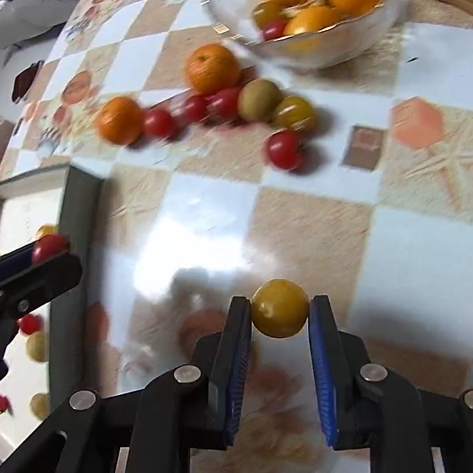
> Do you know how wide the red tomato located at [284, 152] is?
Approximately 2.0 centimeters.
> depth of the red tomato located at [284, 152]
I'd say 17.5 centimeters.
